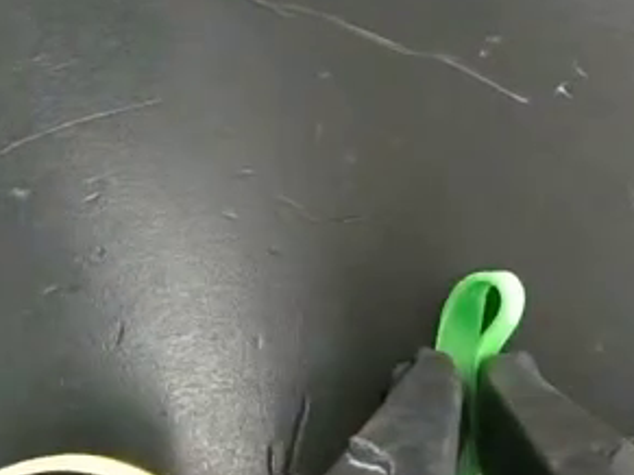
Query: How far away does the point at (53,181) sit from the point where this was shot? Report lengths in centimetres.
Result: 9.8cm
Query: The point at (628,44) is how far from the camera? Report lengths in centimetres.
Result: 9.7cm
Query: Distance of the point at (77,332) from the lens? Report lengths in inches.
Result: 3.8in
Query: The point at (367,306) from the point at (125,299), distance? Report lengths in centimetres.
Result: 3.1cm
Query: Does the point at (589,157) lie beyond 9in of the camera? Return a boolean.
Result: False
